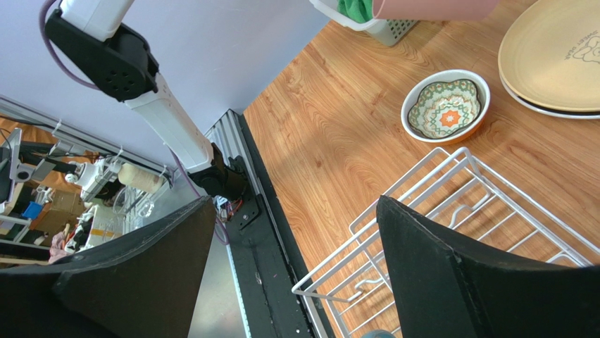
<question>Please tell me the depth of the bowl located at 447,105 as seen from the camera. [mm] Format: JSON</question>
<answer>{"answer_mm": 460}</answer>
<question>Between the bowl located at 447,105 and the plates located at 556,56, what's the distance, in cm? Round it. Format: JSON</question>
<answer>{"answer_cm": 14}</answer>
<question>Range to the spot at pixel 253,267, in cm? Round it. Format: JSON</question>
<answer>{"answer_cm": 60}</answer>
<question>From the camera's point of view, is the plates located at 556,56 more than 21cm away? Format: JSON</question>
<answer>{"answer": true}</answer>
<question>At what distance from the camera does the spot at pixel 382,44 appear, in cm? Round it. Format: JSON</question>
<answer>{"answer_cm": 63}</answer>
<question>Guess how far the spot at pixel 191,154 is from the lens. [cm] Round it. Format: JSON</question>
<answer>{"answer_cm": 56}</answer>
